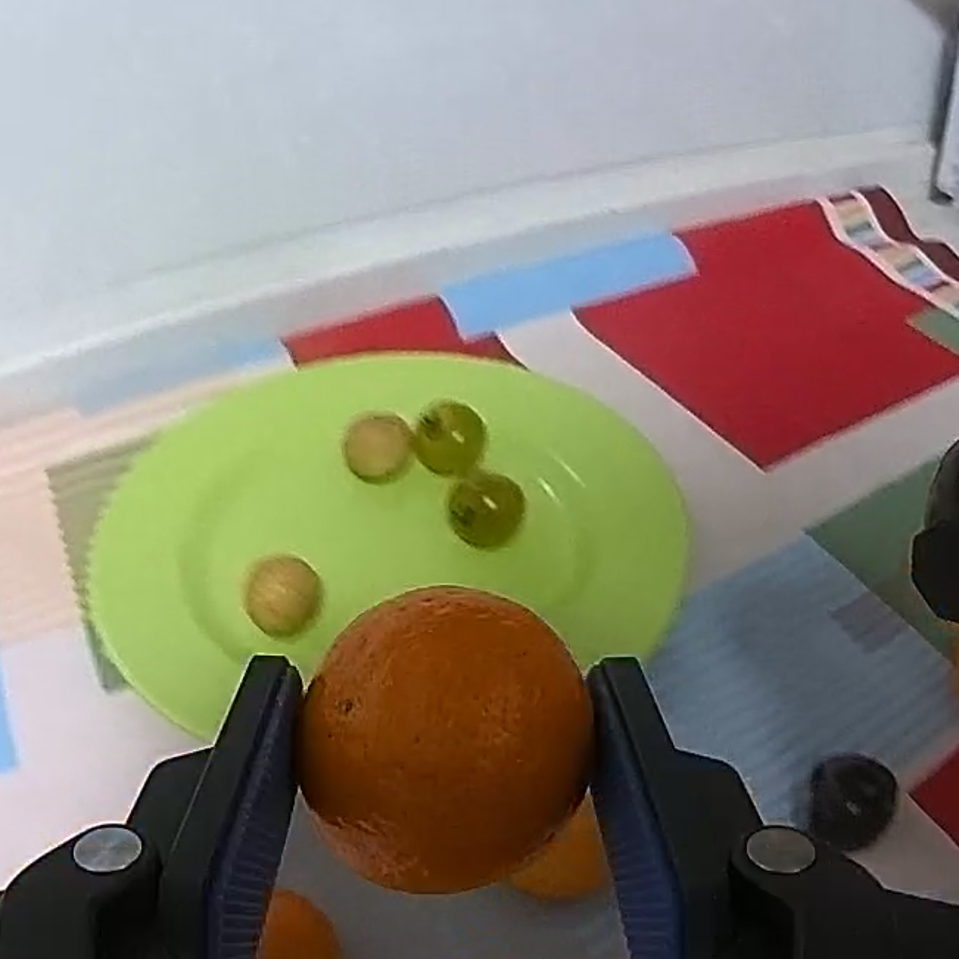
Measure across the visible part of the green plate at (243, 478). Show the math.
Real span ≈ 22.1 cm
Edges: (87, 584), (670, 474)
Span in pixels = √((670 - 87)² + (584 - 474)²) = 593 px
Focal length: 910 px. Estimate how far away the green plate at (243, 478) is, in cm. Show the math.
Depth = focal length · real span / span in pixels = 910 · 22.1 / 593 = 33.9 cm
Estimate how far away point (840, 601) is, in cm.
31.0
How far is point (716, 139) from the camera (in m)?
0.52
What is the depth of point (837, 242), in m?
0.54
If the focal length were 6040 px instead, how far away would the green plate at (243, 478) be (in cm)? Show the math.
Depth = focal length · real span / span in pixels = 6040 · 22.1 / 593 = 225.1 cm
